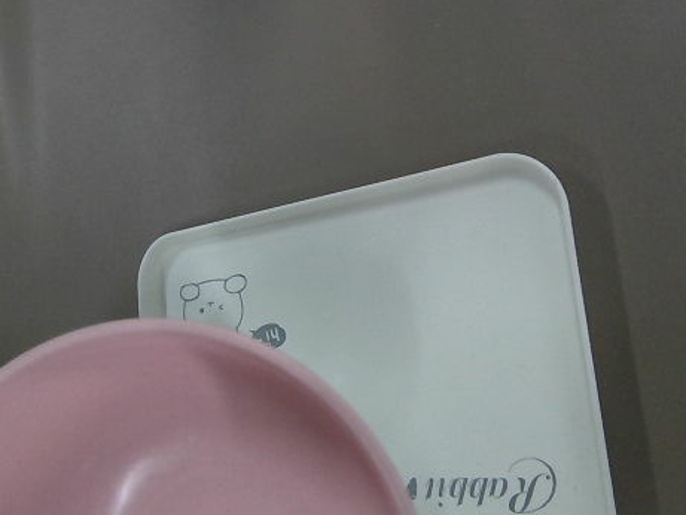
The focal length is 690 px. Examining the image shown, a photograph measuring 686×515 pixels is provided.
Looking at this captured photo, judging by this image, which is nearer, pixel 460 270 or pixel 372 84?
pixel 460 270

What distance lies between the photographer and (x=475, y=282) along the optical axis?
0.373 metres

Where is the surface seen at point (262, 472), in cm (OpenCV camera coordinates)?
(-2.4, 6.4, 20.7)

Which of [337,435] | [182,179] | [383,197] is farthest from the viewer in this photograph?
[182,179]

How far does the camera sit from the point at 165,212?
0.506 metres

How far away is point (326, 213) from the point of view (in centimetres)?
42.8

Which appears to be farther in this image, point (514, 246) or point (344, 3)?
point (344, 3)

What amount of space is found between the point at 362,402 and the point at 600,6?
0.254 metres

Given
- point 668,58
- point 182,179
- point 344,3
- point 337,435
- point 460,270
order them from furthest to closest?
point 182,179
point 344,3
point 460,270
point 668,58
point 337,435

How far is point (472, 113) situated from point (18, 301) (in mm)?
420

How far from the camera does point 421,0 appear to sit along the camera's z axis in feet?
1.327

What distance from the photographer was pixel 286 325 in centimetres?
43.9

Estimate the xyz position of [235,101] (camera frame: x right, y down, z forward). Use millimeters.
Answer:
(-74, -108, 477)

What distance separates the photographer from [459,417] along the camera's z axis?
373mm

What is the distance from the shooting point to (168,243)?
492 mm

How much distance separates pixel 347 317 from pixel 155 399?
21.5cm

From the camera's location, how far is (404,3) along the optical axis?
0.411m

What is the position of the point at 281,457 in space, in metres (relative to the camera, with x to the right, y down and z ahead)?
(-0.018, 0.059, 0.205)

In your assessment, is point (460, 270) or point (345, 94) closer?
point (460, 270)

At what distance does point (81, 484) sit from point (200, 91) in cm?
34.0

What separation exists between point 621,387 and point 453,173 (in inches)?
5.57

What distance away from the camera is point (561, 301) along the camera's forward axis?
34.7cm

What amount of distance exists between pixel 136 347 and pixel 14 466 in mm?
52
